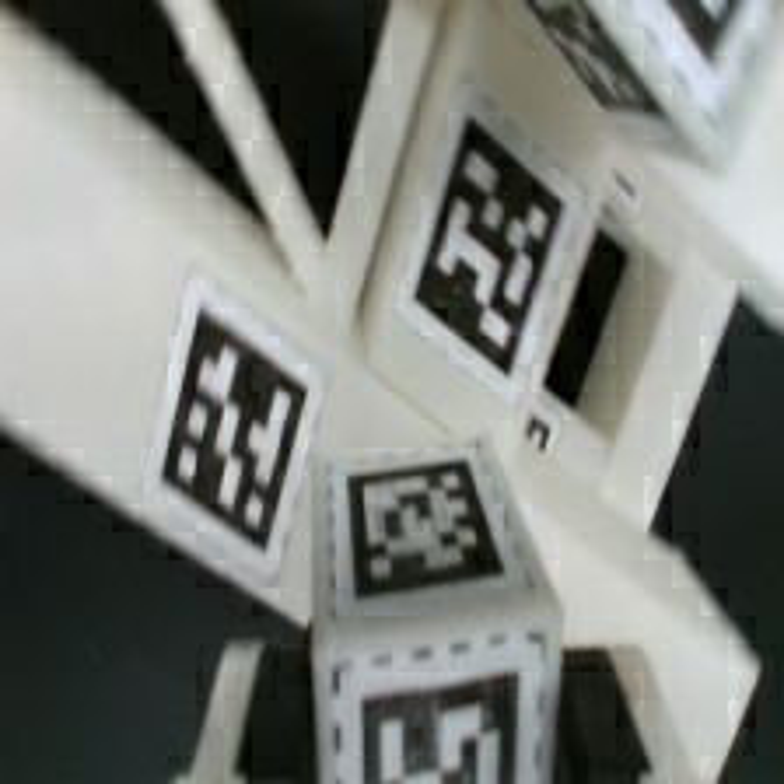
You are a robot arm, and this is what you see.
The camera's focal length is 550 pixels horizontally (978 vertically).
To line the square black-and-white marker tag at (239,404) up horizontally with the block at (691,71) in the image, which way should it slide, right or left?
right
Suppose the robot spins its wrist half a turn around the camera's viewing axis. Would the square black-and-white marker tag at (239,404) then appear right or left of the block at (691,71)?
right
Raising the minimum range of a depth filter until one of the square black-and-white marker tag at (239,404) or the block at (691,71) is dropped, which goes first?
the block
